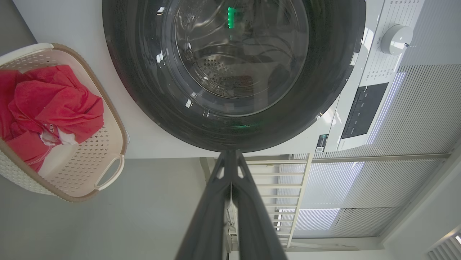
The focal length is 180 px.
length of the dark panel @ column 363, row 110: 14.2 cm
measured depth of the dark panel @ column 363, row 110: 41.8 cm
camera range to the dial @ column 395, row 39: 31.8 cm
